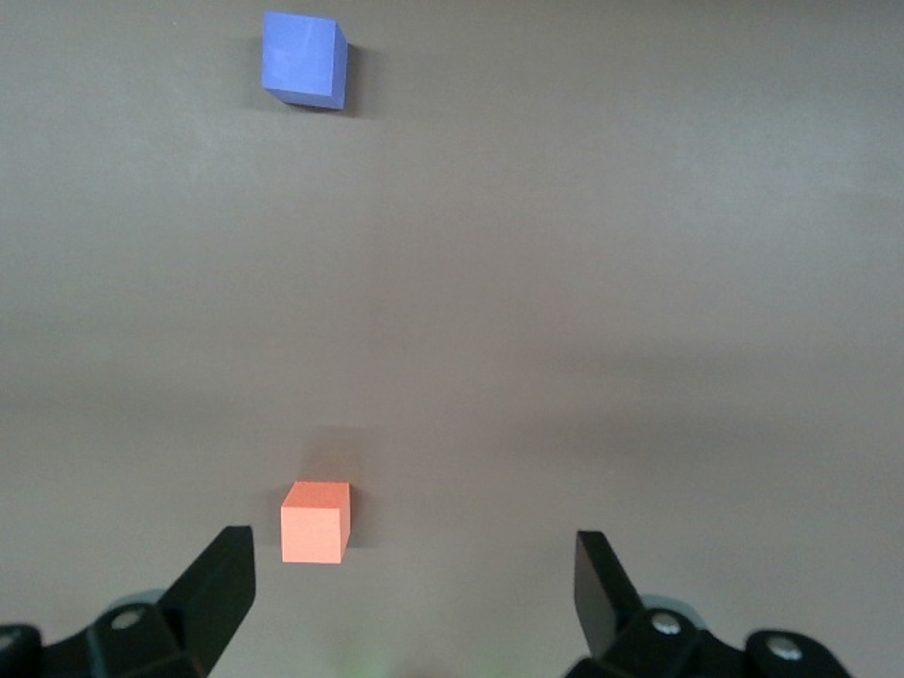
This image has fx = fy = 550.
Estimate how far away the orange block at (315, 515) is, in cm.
57.1
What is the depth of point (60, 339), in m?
0.562
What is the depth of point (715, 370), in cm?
59.0
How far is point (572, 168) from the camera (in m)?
0.540
